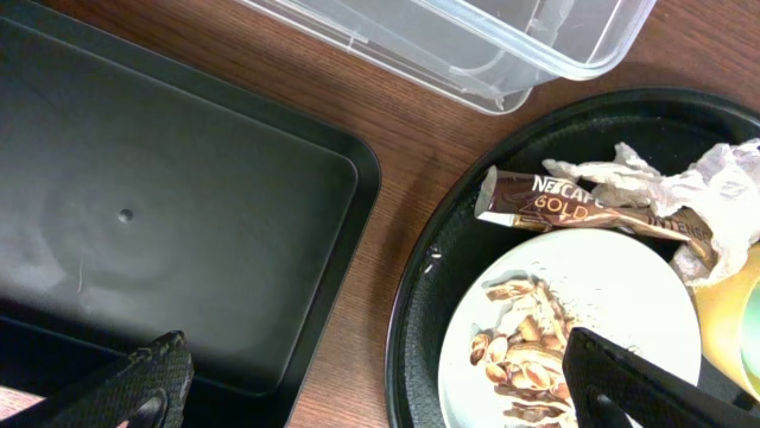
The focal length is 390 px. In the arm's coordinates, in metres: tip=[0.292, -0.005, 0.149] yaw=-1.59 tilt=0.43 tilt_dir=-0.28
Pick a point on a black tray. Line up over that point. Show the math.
Black tray: pixel (671, 123)
Going straight down, the gripper lands at: (351, 258)
Gap right in the image ~ 0.231 m
Gap up in the image ~ 0.094 m
Image right, in the arm's axes = (cos(yaw), sin(yaw)) = (cos(-1.59), sin(-1.59)) = (-0.019, -1.000)
Image up, in the arm's axes = (-sin(yaw), cos(yaw)) = (1.000, -0.019)
Move = gap right * image right + gap up * image up = 0.231 * (-0.019, -1.000) + 0.094 * (1.000, -0.019) = (0.090, -0.233) m
New position = tip + move = (0.292, -0.005) + (0.090, -0.233) = (0.382, -0.238) m
Length of the move = sqrt(0.090**2 + (-0.233)**2) = 0.250 m
Lined up already (within 0.02 m)? 0.250 >= 0.02, so no
